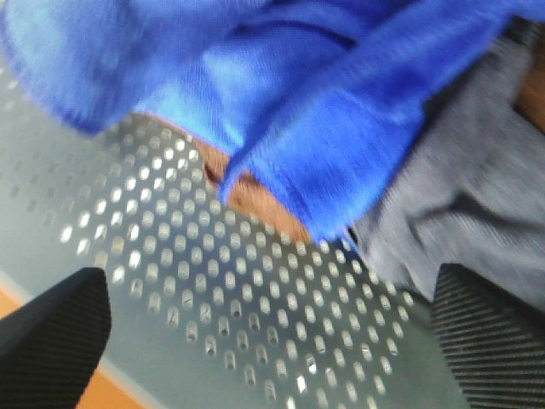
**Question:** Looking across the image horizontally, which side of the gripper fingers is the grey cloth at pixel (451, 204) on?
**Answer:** Right

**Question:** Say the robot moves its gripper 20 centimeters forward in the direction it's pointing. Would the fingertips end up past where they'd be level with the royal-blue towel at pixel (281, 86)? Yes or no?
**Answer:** Yes

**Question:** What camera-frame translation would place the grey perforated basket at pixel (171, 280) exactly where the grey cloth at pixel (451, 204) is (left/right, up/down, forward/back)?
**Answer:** Right: 11.8 centimeters, up: 3.5 centimeters and back: 1.9 centimeters

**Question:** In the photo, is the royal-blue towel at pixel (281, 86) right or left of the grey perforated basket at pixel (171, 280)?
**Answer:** Right

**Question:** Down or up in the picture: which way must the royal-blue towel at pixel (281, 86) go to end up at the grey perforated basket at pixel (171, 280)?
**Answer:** Down

